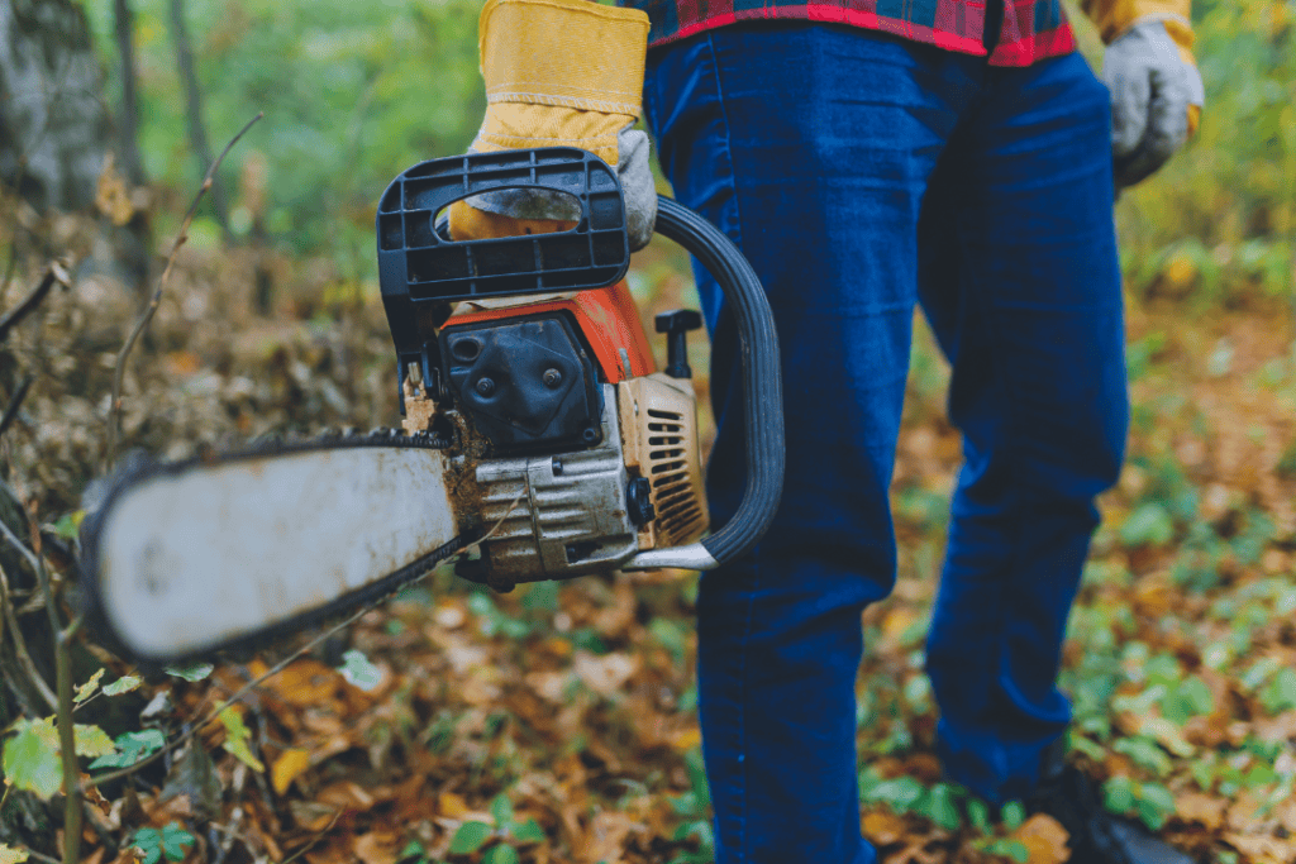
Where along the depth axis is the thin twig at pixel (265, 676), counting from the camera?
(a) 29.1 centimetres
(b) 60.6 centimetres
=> b
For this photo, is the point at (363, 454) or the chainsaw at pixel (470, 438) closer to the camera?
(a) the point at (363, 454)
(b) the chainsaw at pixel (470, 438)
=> a
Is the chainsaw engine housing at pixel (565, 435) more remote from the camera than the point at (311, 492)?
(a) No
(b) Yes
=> b
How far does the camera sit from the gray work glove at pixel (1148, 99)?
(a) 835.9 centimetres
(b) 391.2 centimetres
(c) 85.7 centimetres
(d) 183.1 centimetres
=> c
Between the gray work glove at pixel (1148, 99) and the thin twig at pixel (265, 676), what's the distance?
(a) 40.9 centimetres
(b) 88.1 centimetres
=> b
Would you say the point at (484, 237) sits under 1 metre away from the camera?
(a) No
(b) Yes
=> b
